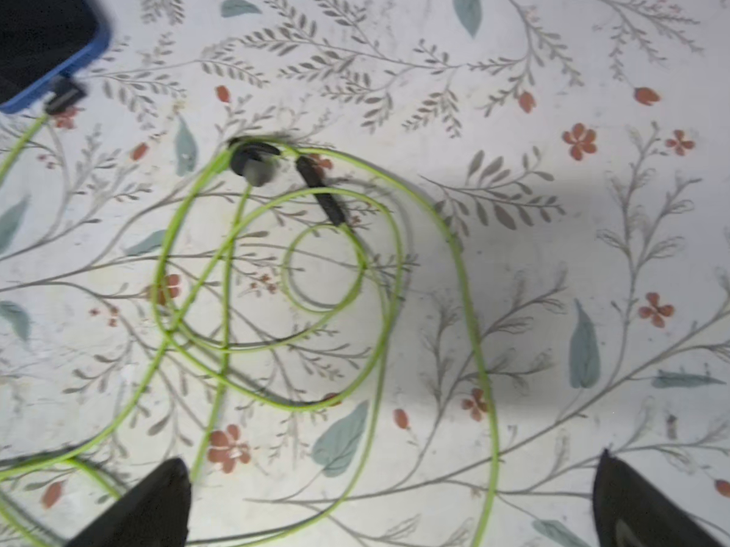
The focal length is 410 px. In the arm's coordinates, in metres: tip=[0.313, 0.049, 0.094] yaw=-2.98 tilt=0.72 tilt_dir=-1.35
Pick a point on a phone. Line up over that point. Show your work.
Phone: pixel (23, 22)
Going straight down, the gripper lands at: (409, 432)
Gap right in the picture ≈ -0.206 m
Gap up in the picture ≈ 0.188 m
Picture right, in the arm's axes = (cos(yaw), sin(yaw)) = (cos(-2.98), sin(-2.98)) = (-0.987, -0.161)
Picture up, in the arm's axes = (-sin(yaw), cos(yaw)) = (0.161, -0.987)
Move = gap right × picture right + gap up × picture up = -0.206 × (-0.987, -0.161) + 0.188 × (0.161, -0.987) = (0.234, -0.152) m
New position = tip + move = (0.313, 0.049) + (0.234, -0.152) = (0.547, -0.103) m
Distance to move = √(0.234² + (-0.152)²) = 0.279 m
Lined up before moving (within 0.02 m)? 0.279 ≥ 0.02, so no
